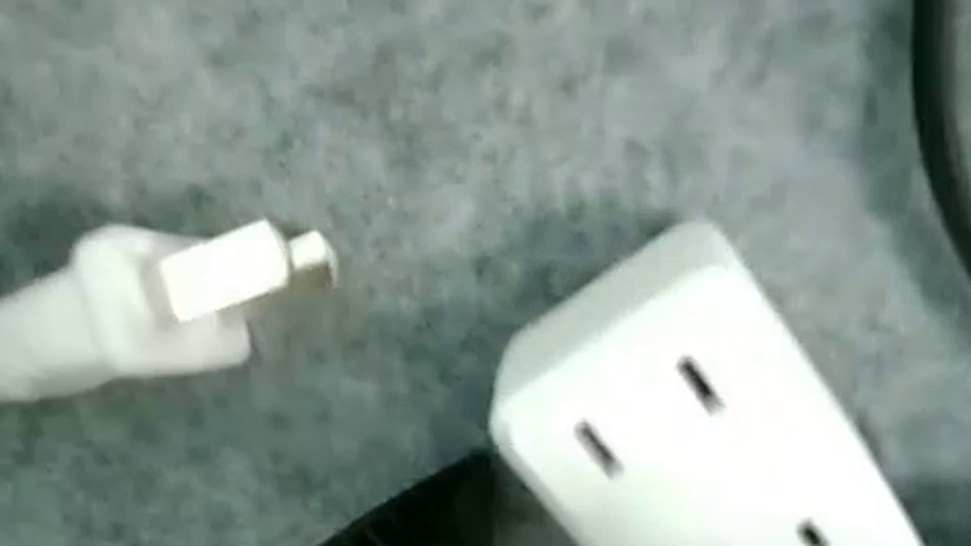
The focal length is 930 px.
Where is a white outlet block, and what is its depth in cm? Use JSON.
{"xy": [717, 473], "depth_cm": 8.9}
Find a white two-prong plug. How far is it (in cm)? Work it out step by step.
Position in the image: (185, 294)
Endpoints: (84, 236), (113, 379)
Size in pixels = sqrt((113 - 84)^2 + (379 - 236)^2) = 146 px
Actual size: about 1.5 cm
Distance = focal length * actual size / size in pixels = 930 * 1.5 / 146 = 9.6 cm
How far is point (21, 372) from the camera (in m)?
0.095
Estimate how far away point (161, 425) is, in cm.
11.0
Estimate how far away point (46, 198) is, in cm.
10.2
